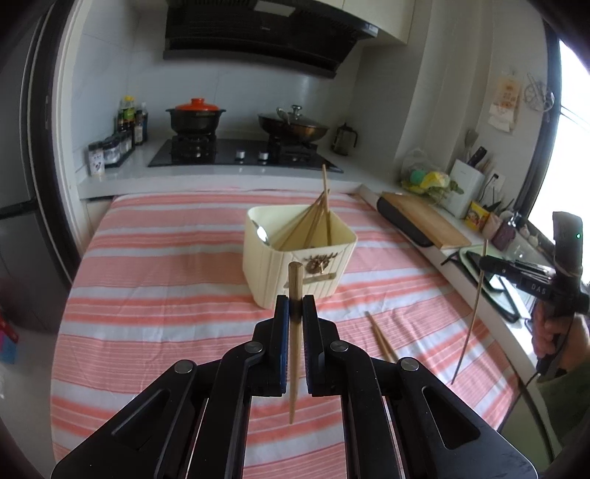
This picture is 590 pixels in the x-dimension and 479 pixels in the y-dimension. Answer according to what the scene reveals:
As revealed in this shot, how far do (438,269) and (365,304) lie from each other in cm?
30.1

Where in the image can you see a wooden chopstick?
[295, 343]

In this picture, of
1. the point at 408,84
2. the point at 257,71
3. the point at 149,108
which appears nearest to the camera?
the point at 408,84

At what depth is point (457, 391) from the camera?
0.868 feet

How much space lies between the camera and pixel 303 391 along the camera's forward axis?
26.3 centimetres

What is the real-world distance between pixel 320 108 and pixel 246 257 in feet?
3.75

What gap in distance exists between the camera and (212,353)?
280 mm

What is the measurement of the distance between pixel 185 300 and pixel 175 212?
293mm

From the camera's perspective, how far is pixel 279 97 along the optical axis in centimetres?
104.9

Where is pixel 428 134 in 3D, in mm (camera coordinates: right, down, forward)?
(680, -548, 897)

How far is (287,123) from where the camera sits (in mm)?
784

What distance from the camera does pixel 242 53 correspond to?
0.77 meters

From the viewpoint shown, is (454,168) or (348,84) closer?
(454,168)

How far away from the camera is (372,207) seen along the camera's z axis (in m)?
0.82

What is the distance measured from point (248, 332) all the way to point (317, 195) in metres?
0.57

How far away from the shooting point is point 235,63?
33.61 inches

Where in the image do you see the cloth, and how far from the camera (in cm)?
[418, 325], 39.2 cm

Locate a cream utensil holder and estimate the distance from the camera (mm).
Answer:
(270, 268), 315 mm

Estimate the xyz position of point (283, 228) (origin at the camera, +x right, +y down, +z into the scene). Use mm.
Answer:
(-17, -29, 429)

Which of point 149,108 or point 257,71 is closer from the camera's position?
point 149,108
